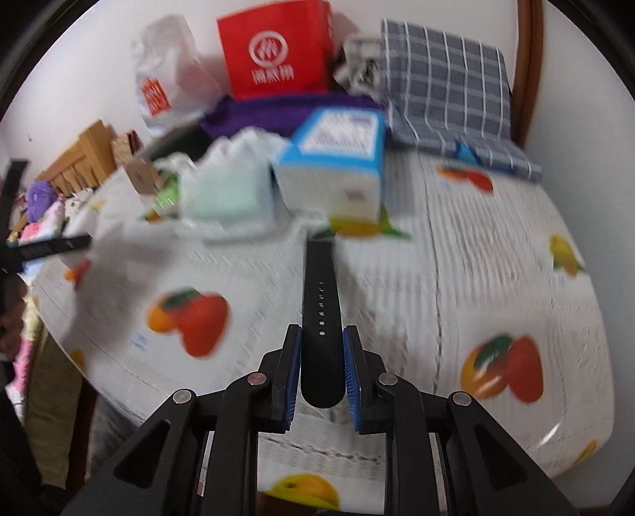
Grasp planning: width of the black perforated rubber watch strap in m? Digits only.
0.020
